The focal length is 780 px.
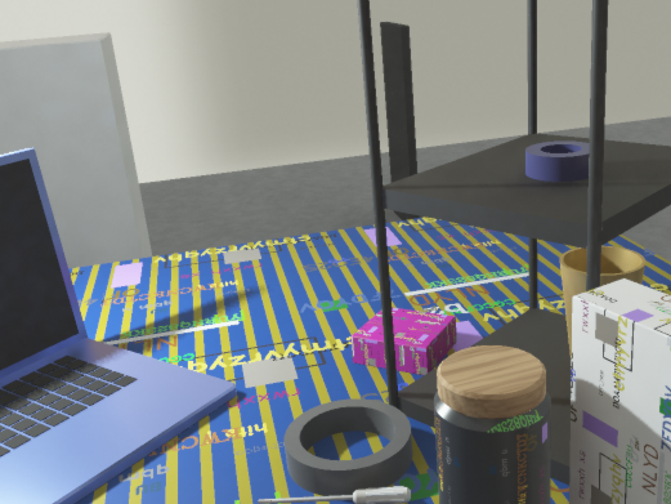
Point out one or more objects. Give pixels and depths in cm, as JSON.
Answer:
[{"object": "screwdriver", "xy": [357, 496], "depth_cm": 56.0}, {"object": "jar", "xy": [493, 467], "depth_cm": 41.2}]

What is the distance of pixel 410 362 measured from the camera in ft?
2.417

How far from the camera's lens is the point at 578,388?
0.436 meters

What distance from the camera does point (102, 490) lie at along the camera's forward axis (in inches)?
24.26

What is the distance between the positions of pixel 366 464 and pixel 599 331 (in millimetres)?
229

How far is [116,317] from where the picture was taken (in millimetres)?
939

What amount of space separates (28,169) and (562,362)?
0.556 m

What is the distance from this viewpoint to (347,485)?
1.874ft

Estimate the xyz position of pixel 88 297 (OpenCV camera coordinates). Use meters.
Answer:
(-0.314, 0.058, 1.012)

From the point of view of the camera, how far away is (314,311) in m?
0.901

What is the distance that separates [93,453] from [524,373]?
389 millimetres

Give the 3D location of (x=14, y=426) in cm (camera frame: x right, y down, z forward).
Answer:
(-28.0, 15.3, 69.8)

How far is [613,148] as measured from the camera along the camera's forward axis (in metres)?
0.665

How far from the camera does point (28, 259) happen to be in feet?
2.648

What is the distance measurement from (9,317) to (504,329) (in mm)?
494
